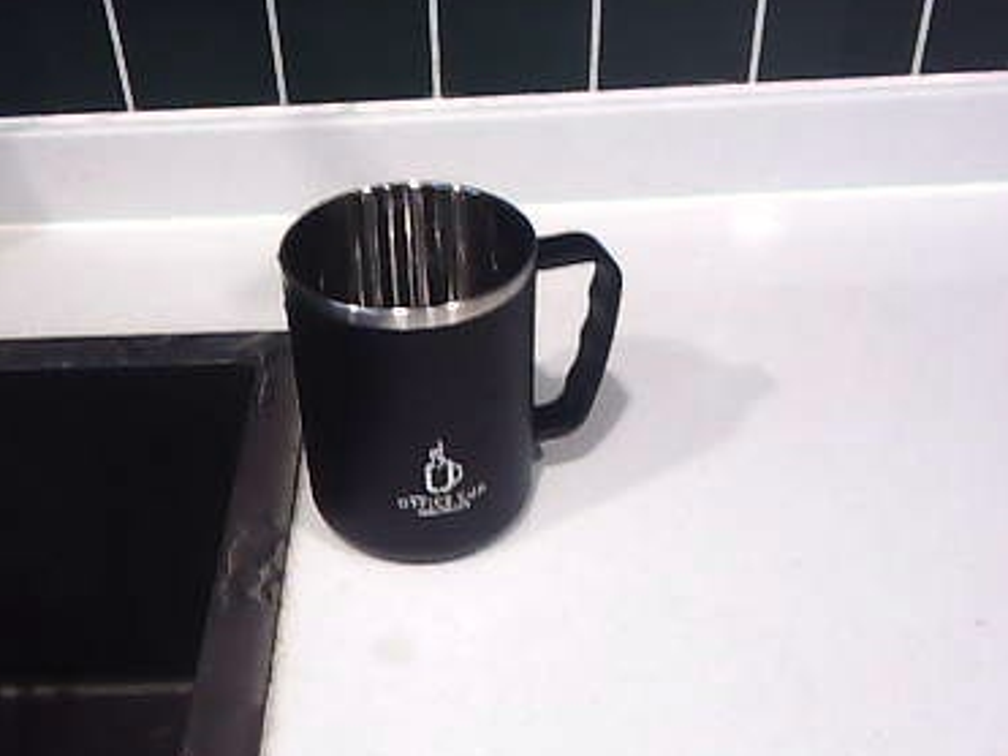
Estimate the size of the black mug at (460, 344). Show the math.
True size ≈ 12.6 cm
Edge pixels: (439, 183), (486, 538)
Size in the image = sqrt((486 - 439)^2 + (538 - 183)^2) = 358 px
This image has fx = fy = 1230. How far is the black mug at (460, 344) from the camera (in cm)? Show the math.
Depth = focal length * true size / size in the image = 1230 * 12.6 / 358 = 43.3 cm
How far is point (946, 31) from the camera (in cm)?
58.9
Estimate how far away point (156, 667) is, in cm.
65.9
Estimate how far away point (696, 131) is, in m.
0.610
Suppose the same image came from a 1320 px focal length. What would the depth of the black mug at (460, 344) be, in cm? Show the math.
Depth = focal length * true size / size in the image = 1320 * 12.6 / 358 = 46.5 cm
